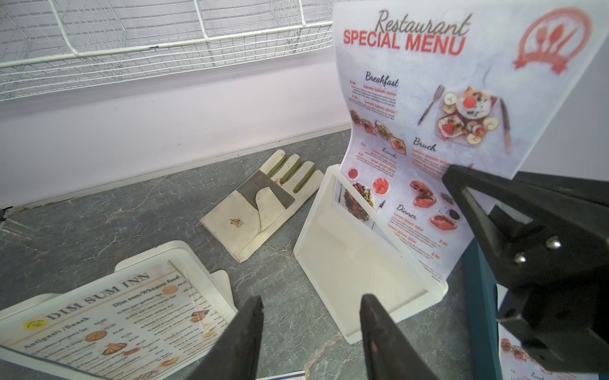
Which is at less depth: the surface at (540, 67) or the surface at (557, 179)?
surface at (540, 67)

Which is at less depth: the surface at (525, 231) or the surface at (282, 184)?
surface at (525, 231)

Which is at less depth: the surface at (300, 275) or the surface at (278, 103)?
surface at (300, 275)

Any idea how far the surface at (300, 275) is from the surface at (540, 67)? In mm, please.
378

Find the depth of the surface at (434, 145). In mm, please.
145

